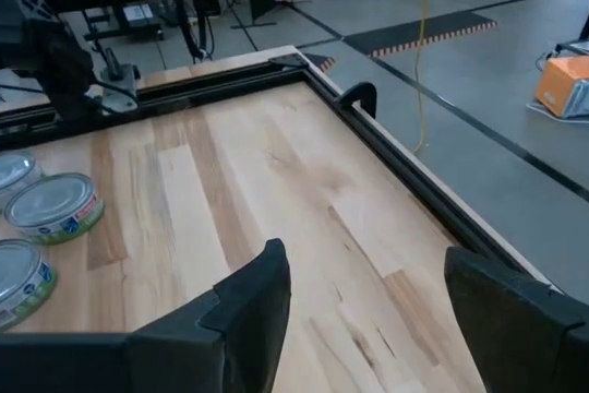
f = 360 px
Gripper needs to go left or right to reach the green-labelled tin at pixel 53,211?
Left.
Along the direction of approach, how far does the green-labelled tin at pixel 53,211 lie ahead of the tips?
0.247 m.
